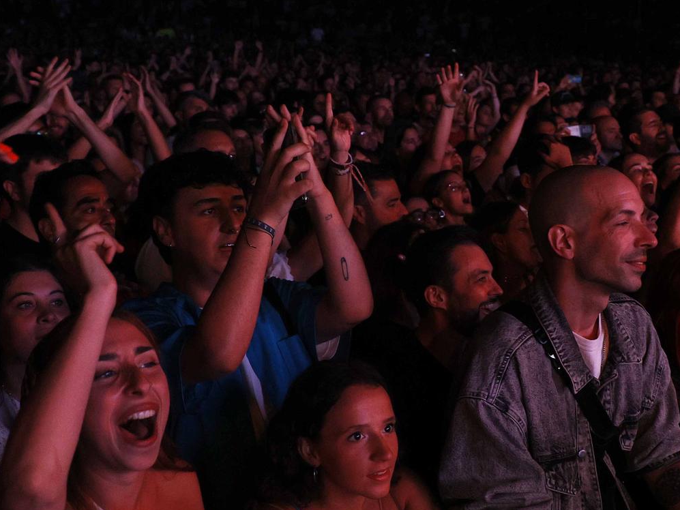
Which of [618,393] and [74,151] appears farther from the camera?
[74,151]

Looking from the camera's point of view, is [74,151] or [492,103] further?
[492,103]

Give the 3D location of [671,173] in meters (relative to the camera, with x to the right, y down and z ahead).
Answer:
(1.90, -0.47, 6.22)

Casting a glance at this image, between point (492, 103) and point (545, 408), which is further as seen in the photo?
point (492, 103)

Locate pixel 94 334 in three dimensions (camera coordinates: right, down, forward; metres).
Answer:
(-0.43, 0.14, 1.92)

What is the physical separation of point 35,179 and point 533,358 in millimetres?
2615

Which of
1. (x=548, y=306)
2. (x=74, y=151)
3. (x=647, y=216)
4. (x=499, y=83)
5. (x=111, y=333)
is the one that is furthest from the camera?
(x=499, y=83)

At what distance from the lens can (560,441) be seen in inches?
102

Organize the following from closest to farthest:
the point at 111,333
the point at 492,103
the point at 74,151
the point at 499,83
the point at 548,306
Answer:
the point at 111,333, the point at 548,306, the point at 74,151, the point at 492,103, the point at 499,83

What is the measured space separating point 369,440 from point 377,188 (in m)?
2.76

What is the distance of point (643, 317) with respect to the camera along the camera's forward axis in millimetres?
2833

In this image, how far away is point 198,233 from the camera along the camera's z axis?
3.03 m

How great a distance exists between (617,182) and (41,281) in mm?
1541

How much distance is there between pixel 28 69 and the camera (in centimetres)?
1788

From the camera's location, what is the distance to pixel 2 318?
2.91m

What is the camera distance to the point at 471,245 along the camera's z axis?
3.59m

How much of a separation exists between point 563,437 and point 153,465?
3.18 ft

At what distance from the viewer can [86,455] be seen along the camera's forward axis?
2.17 m

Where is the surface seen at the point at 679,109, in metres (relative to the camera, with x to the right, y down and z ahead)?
(3.31, -1.42, 10.58)

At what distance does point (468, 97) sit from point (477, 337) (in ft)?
22.8

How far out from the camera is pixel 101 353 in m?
2.21

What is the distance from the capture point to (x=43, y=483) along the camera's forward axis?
184cm

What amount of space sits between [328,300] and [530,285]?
22.4 inches
